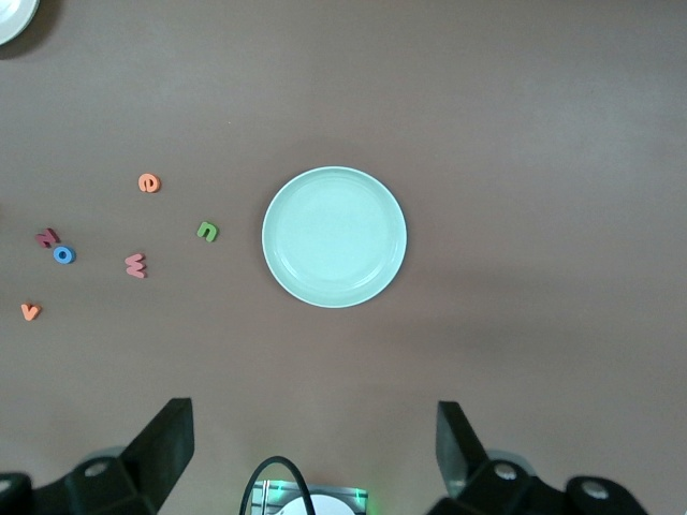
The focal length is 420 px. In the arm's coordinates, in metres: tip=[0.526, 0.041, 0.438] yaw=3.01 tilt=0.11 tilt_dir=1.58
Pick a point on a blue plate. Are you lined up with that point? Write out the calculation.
Blue plate: pixel (335, 238)
Where the gripper would land: (330, 233)
Gap right in the image ≈ 0.007 m
Gap up in the image ≈ -0.007 m
Image right, in the arm's axes = (cos(yaw), sin(yaw)) = (cos(3.01), sin(3.01)) = (-0.991, 0.131)
Image up, in the arm's axes = (-sin(yaw), cos(yaw)) = (-0.131, -0.991)
Move = gap right × image right + gap up × image up = 0.007 × (-0.991, 0.131) + (-0.007) × (-0.131, -0.991) = (-0.006, 0.008) m
Target = tip + move = (0.526, 0.041) + (-0.006, 0.008) = (0.520, 0.049) m
Length of the move = √((-0.006)² + 0.008²) = 0.010 m
Lined up (within 0.02 m)? 0.010 < 0.02, so yes
